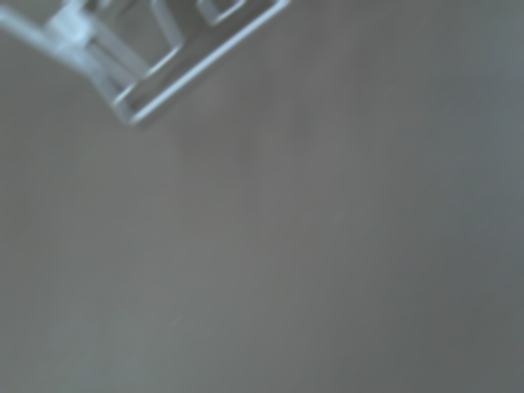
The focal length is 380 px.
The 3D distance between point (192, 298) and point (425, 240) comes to two hundred forty-seven millimetres.
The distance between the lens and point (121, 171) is three hundred ninety-six millimetres.
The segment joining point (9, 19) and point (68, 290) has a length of two hundred sixty-six millimetres.
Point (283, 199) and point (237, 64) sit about one hundred forty-four millimetres from each other.
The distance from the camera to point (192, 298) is four hundred millimetres.
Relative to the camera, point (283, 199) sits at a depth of three hundred eighty-nine millimetres.
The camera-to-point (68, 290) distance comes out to four hundred seven millimetres.
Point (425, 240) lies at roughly three hundred eighty-four millimetres from the camera.
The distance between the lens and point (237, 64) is three hundred eighty-three millimetres.
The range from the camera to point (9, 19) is two hundred sixty-seven millimetres.
